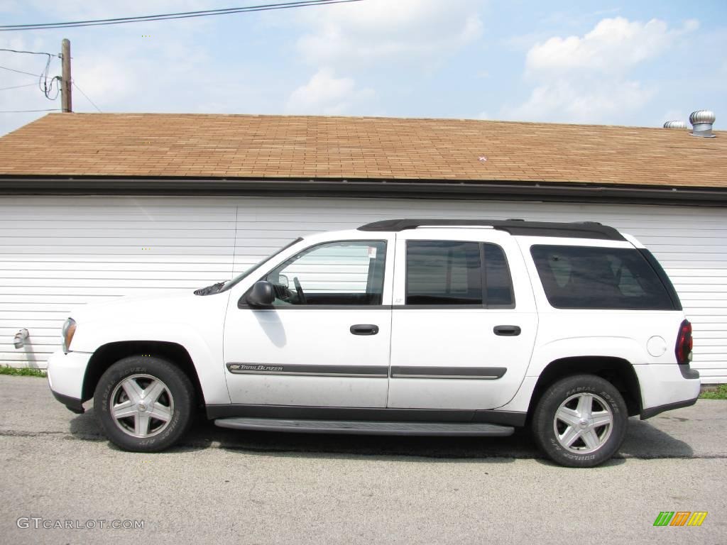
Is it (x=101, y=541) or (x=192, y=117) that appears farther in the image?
(x=192, y=117)

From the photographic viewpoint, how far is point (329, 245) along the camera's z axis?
493 cm

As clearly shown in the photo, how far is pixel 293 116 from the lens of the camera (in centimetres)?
1203

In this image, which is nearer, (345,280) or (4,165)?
(345,280)

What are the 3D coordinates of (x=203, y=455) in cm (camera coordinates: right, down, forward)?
(-135, 154, 495)

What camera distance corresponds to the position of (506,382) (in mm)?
4723

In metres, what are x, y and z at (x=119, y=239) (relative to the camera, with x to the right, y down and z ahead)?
(-3.44, -0.47, 8.26)

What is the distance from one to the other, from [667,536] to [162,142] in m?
8.79

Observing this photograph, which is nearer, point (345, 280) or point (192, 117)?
point (345, 280)

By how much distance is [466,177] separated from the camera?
834 cm

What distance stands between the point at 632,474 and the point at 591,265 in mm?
1756

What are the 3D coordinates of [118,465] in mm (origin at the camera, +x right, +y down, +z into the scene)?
(-1934, 1530, 4629)

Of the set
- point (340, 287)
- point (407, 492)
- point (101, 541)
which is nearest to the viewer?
point (101, 541)

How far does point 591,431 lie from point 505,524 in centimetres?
144

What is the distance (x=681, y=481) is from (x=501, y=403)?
156 cm

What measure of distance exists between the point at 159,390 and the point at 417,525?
7.90 ft

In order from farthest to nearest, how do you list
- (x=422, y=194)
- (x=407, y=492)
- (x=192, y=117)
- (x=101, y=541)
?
(x=192, y=117), (x=422, y=194), (x=407, y=492), (x=101, y=541)

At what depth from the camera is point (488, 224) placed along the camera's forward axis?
5.17 meters

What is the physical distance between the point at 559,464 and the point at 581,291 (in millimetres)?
1461

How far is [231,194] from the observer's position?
8219 millimetres

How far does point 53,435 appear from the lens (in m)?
5.32

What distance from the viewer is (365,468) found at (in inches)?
188

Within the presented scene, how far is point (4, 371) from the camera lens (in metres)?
8.01
